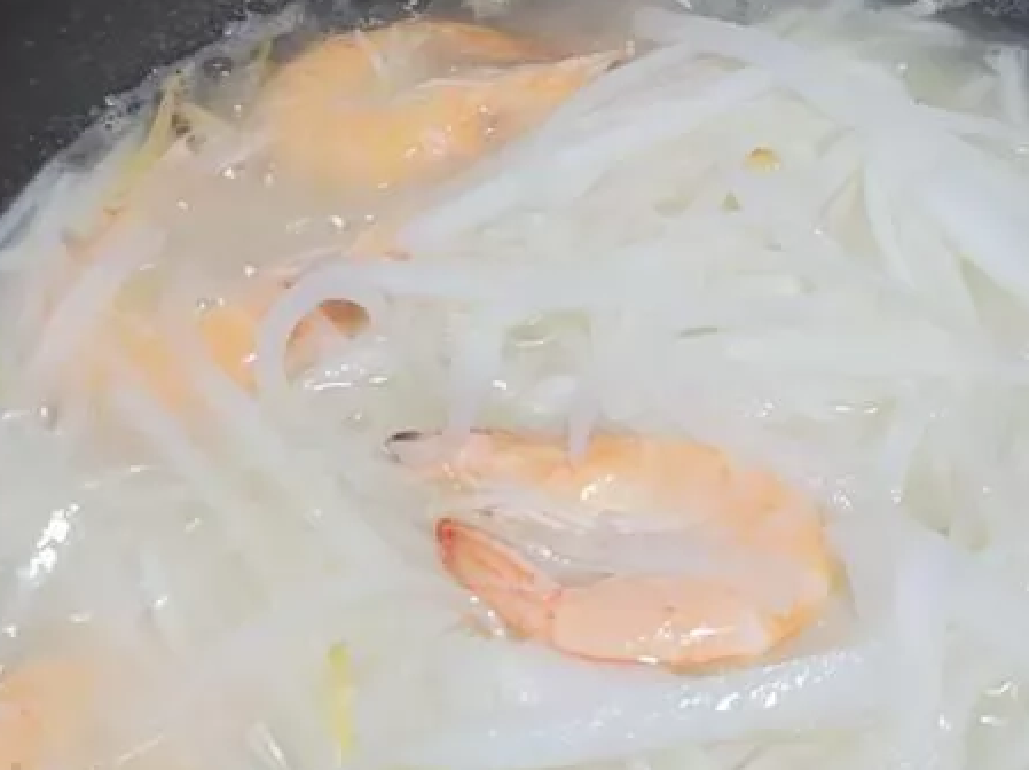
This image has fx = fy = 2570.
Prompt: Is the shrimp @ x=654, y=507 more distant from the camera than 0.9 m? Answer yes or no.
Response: No.

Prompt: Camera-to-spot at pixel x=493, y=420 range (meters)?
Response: About 0.389 m.

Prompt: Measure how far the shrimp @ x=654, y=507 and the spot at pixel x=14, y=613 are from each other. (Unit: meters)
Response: About 0.093 m.

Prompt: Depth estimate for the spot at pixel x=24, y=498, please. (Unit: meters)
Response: About 0.382 m.

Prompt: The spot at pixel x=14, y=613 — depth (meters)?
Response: About 0.371 m.

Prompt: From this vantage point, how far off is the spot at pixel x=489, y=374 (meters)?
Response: About 0.392 m.

